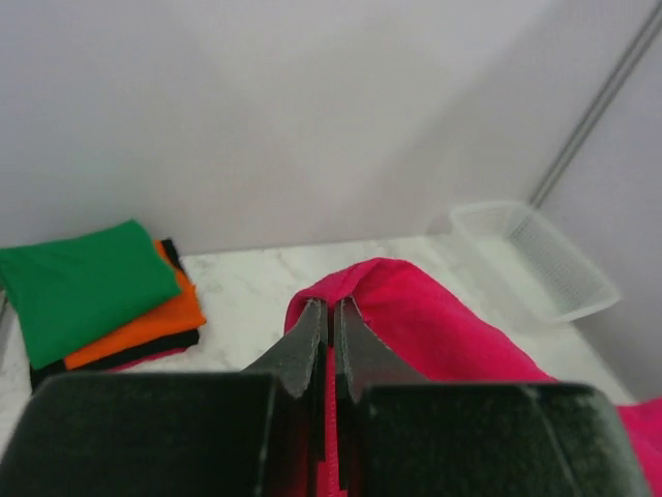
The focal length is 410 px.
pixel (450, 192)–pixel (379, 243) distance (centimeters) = 20.9
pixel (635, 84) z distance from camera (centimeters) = 81.5
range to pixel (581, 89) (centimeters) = 84.9
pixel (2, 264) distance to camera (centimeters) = 59.3
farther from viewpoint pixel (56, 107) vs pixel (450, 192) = pixel (450, 192)
